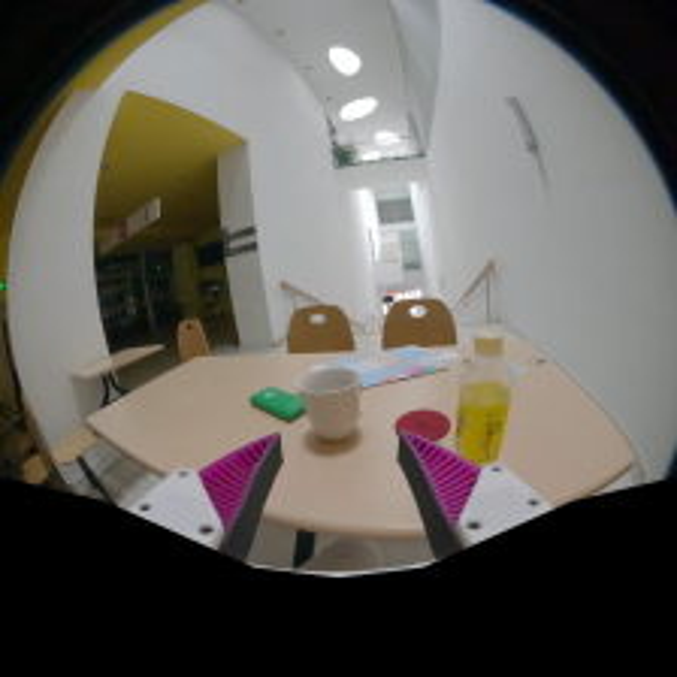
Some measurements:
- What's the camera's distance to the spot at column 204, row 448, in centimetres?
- About 38.5 centimetres
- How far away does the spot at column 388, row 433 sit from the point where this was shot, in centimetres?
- About 38.8 centimetres
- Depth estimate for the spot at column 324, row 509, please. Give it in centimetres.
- About 25.4 centimetres
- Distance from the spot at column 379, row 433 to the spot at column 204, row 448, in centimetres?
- About 29.9 centimetres
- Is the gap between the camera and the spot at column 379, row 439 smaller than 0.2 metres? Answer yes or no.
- No
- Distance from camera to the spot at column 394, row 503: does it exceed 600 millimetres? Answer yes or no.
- No
